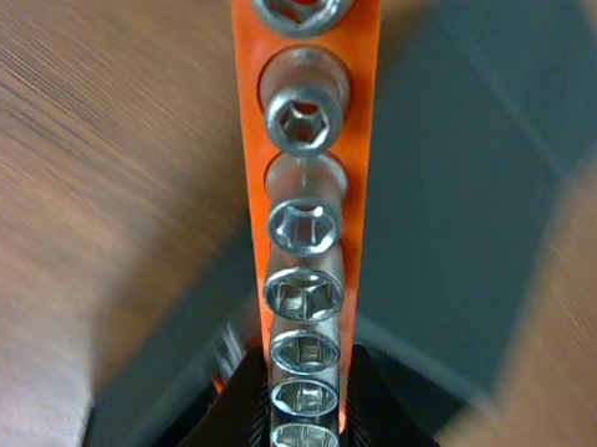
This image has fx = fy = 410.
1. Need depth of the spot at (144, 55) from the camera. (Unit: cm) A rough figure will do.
21
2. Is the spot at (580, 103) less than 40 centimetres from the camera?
Yes.
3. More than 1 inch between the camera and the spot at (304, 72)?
Yes.
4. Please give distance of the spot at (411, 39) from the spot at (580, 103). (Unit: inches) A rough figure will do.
6
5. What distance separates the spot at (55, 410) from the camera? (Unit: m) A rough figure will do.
0.29
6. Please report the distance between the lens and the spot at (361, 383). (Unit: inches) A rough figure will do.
3
